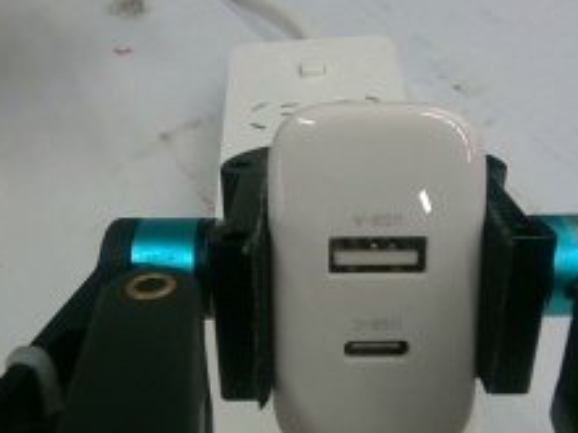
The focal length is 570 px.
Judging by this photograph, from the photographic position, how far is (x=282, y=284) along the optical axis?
9.5 centimetres

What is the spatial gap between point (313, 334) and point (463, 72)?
0.268 m

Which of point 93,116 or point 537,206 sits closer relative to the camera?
point 537,206

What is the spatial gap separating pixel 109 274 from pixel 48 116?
269mm

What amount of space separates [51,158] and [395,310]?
257 mm

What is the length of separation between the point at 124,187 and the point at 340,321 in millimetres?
212

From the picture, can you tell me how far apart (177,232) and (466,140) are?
49 mm

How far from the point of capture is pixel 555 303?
0.088 metres

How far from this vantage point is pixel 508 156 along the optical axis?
277 mm

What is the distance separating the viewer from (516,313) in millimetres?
87

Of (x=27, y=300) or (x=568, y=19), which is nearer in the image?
(x=27, y=300)

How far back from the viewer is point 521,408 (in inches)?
7.75

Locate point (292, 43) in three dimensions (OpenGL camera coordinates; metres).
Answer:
(0.002, 0.091, -0.302)

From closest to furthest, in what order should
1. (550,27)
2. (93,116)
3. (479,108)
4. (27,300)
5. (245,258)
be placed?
(245,258)
(27,300)
(479,108)
(93,116)
(550,27)

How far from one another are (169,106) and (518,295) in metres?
0.270

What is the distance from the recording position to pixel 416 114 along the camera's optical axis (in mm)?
91

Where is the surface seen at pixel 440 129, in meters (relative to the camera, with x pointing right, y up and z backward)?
(0.024, 0.014, -0.091)

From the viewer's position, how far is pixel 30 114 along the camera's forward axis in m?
0.330

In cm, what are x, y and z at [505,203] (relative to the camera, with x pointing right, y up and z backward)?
(3.6, 0.2, -9.4)

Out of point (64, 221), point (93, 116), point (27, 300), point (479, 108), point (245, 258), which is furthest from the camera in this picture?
point (93, 116)

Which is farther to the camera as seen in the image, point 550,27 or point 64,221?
point 550,27

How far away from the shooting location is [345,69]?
0.930 ft

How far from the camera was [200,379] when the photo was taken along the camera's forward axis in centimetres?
6.1
